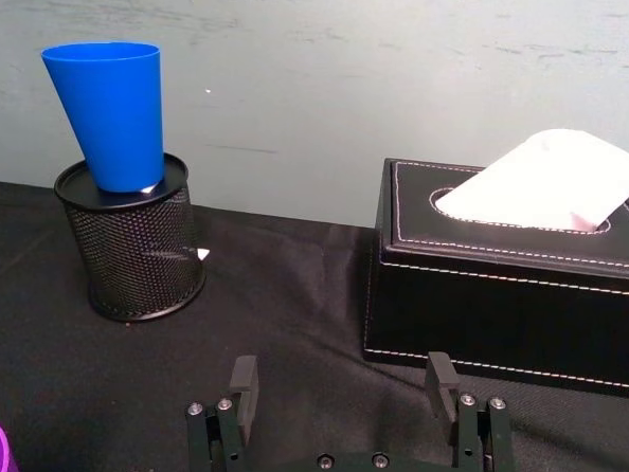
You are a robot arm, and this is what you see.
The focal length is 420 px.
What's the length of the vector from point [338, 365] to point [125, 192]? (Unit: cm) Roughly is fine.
18cm
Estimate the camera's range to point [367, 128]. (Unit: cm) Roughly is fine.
63cm
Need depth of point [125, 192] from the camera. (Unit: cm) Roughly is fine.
27cm
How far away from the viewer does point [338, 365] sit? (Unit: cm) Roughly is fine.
28cm
